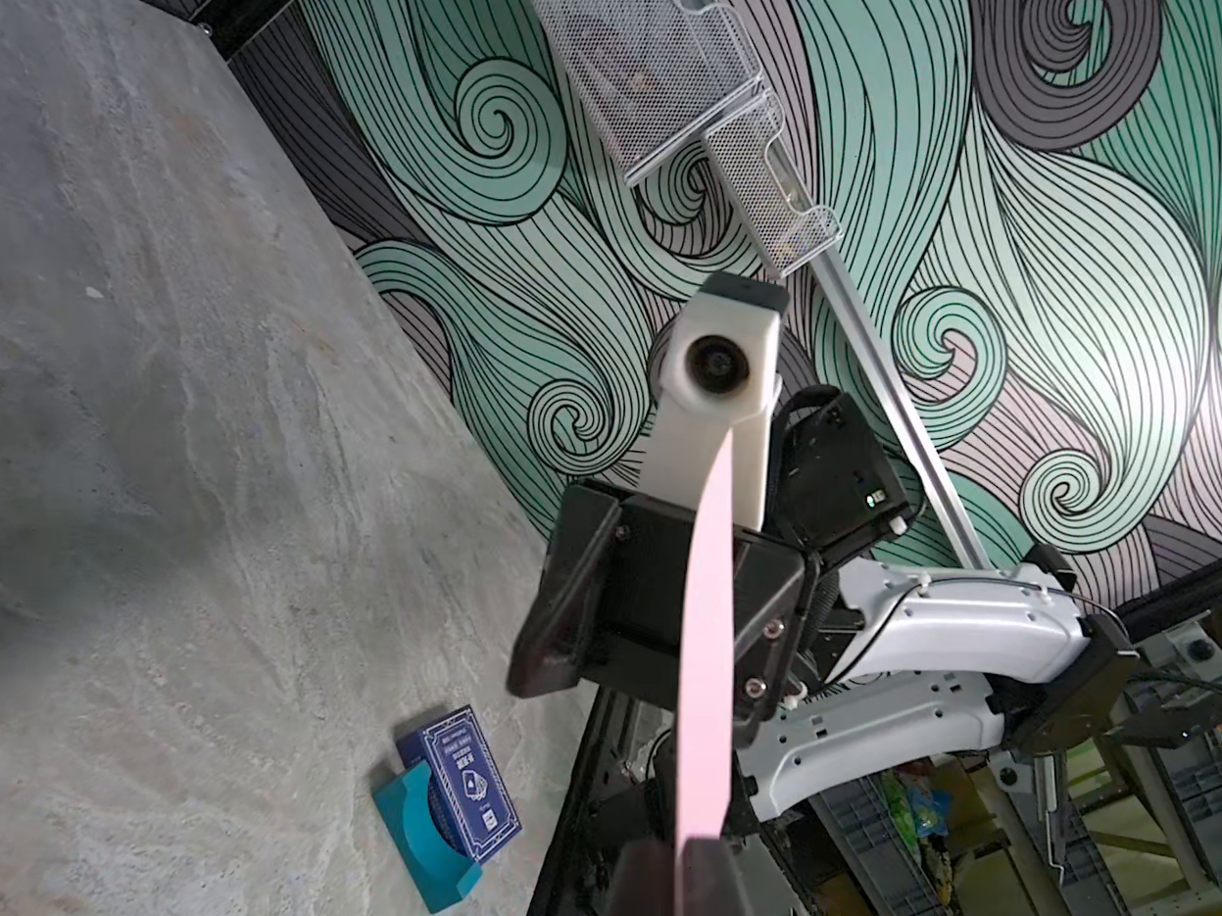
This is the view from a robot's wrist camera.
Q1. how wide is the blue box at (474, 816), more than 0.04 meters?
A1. Yes

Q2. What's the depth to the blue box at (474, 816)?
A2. Somewhere near 426 millimeters.

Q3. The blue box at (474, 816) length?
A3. About 88 millimeters, I think.

